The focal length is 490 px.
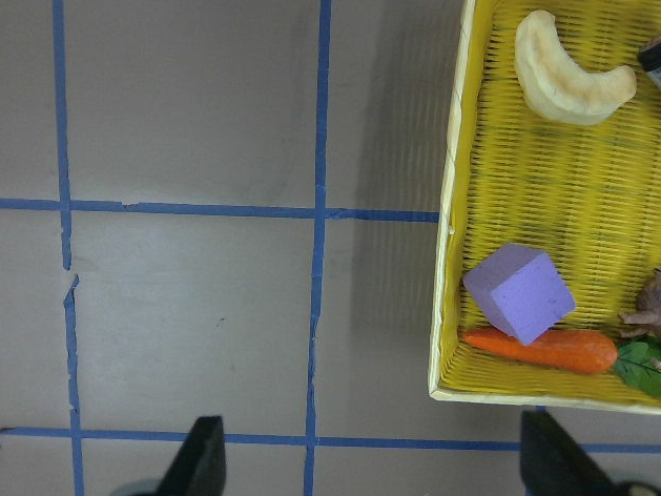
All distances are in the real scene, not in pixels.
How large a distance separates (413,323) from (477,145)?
0.613 feet

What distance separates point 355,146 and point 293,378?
247 mm

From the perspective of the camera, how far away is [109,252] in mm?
489

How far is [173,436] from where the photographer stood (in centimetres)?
52.4

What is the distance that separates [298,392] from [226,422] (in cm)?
8.5

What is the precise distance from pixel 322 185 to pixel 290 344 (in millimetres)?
167

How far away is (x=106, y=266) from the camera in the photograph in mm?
492

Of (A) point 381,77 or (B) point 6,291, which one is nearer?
(A) point 381,77

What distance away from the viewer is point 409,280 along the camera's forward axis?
49.3 cm

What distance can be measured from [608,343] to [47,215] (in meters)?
0.559

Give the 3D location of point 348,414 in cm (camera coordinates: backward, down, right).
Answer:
(-51.9, 17.7, 1.9)

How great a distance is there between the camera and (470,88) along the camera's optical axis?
16.34 inches

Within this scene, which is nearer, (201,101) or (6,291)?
(201,101)

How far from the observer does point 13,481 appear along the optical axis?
0.536 metres

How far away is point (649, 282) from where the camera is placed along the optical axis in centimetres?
47.4

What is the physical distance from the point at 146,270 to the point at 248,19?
10.29 inches

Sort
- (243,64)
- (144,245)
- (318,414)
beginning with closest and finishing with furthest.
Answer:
(243,64)
(144,245)
(318,414)

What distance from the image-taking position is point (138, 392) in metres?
0.516

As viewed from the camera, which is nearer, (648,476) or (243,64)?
(243,64)

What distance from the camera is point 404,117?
466mm

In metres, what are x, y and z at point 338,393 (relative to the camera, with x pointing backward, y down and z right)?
(-0.514, 0.154, 0.009)

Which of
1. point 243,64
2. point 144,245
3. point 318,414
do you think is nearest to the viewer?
point 243,64

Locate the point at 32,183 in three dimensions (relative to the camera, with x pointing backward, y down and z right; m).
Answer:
(-0.477, -0.063, -0.292)
